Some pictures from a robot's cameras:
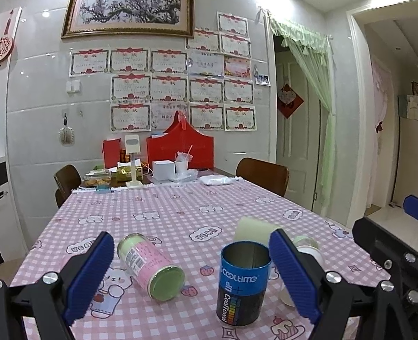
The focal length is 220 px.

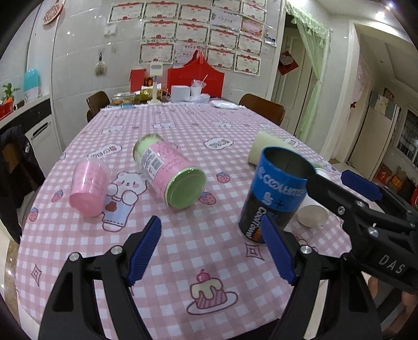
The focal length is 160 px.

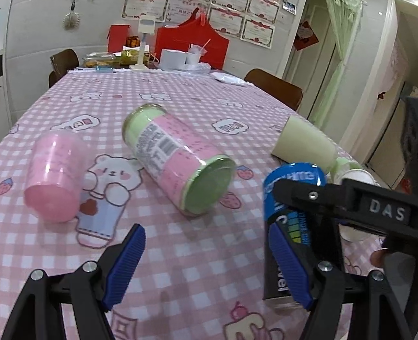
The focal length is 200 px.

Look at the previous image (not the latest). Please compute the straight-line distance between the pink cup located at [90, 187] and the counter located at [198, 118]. I'd say 1.7 feet.
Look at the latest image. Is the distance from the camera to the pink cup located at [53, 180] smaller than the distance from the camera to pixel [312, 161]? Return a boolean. true
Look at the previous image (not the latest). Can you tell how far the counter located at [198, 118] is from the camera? The camera is 2.0 feet from the counter located at [198, 118].
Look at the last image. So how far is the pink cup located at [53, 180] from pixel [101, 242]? Approximately 0.2 feet.
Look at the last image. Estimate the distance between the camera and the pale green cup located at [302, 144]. 0.9 feet from the camera.
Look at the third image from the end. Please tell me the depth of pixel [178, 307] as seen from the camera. It's roughly 0.9 feet from the lens.
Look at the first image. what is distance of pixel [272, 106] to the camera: I'd estimate 5.6 feet.
